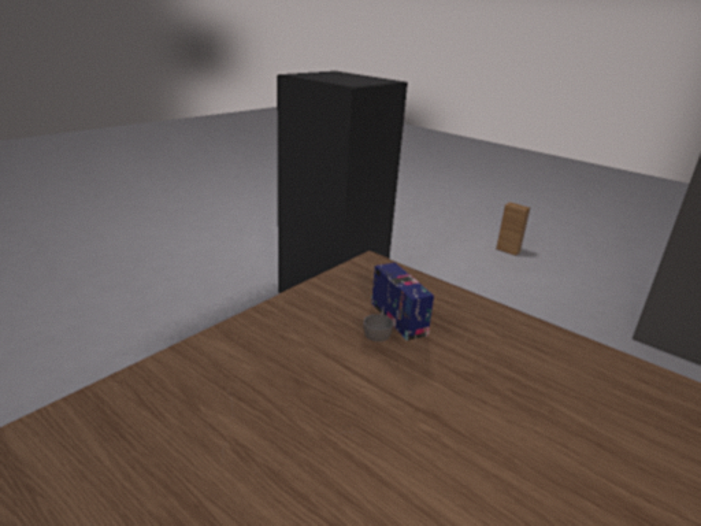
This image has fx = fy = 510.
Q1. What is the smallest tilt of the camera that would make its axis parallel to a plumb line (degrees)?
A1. 64 deg.

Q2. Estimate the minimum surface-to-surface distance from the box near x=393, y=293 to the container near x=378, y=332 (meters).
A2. 0.01 meters.

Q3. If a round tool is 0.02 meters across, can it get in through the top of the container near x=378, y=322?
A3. Yep.

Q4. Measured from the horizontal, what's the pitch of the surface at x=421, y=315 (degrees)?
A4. 90 deg.

